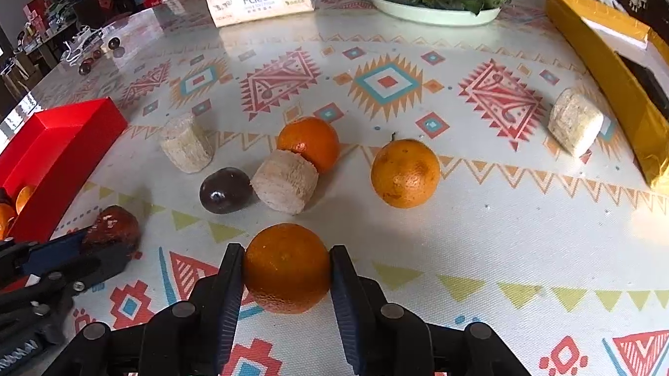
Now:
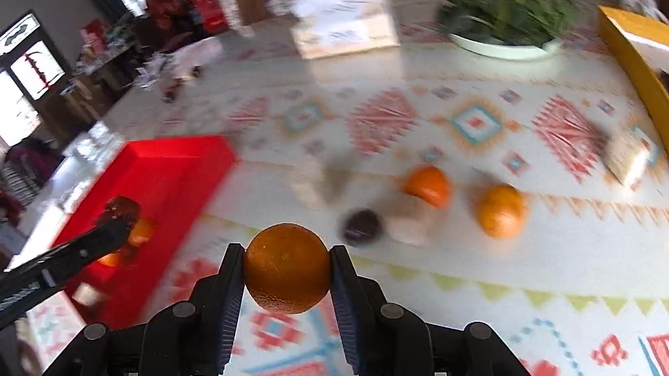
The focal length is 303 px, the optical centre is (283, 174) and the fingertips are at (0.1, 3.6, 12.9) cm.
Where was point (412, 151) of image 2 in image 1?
[306, 109]
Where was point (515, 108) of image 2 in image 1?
[438, 69]
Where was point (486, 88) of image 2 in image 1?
[406, 50]
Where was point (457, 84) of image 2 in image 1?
[373, 45]
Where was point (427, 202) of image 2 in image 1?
[307, 161]
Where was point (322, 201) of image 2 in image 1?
[193, 163]
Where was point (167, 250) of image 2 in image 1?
[49, 221]
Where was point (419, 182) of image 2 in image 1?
[293, 135]
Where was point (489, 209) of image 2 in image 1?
[388, 170]
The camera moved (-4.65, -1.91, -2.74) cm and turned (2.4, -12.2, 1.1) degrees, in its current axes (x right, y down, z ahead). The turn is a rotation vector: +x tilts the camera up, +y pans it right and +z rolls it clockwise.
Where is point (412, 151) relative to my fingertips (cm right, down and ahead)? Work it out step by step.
Same point in image 1: (306, 109)
Lens distortion: too large to triangulate
Estimated depth ≈ 23.5 cm
Right of the camera ≈ 10.8 cm
Down from the camera ≈ -1.9 cm
Offset = (right, down, depth) - fingertips = (10.8, -1.9, 23.5) - (0.1, 3.6, 12.9) = (10.7, -5.5, 10.6) cm
If I closed now, would that point be between the fingertips? no
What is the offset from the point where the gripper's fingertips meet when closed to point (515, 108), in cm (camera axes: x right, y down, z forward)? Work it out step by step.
Same point in image 1: (438, 69)
Lens distortion: large, but it has little effect on this depth
With the camera's turn undone = (438, 69) rotated by (-2.4, 12.2, -1.1) degrees = (525, 65)
Disparity in y = 65 - 108 = -43 px
Pixels from centre = 65 - 174 = -109 px
Depth = (focal length · move down - pixels from centre · move ahead) / disparity = (303 · (-1.91) - (-109) · (-2.74)) / (-43) = (-578.73 - 298.66) / (-43) = -877.39 / (-43) = 20.4 cm
Right of the camera ≈ 20.5 cm
Down from the camera ≈ -5.8 cm
Offset = (right, down, depth) - fingertips = (20.5, -5.8, 20.4) - (0.1, 3.6, 12.9) = (20.4, -9.4, 7.5) cm
If I closed now, would that point be between the fingertips? no
